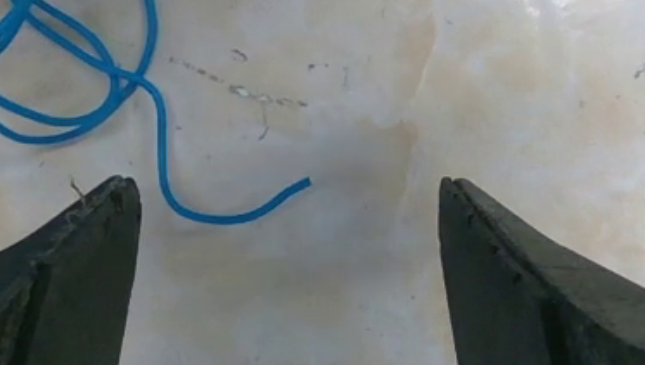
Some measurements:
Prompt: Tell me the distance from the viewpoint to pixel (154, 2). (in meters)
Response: Around 0.161 m

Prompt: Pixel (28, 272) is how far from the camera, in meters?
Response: Around 0.095 m

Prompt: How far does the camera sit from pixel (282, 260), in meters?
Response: Around 0.178 m

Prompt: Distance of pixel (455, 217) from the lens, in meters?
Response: Around 0.136 m

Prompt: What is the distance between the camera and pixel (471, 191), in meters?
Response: Around 0.135 m

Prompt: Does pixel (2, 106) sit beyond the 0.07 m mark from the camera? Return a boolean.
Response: True

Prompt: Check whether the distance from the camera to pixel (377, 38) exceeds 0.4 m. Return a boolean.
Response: False

